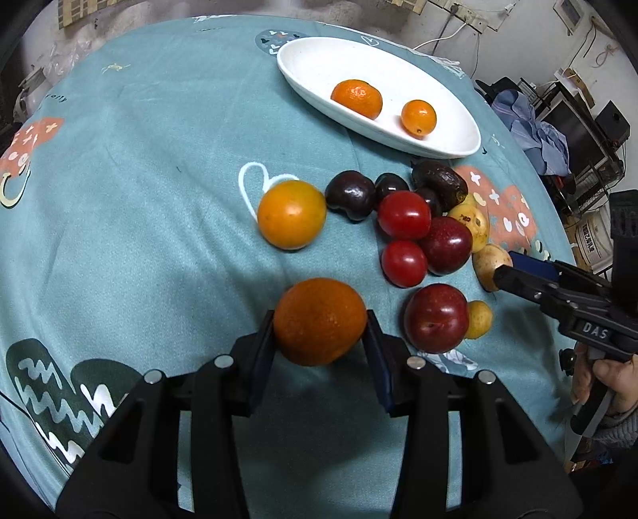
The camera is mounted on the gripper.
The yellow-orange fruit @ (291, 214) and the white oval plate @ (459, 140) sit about 23.9 centimeters from each other.
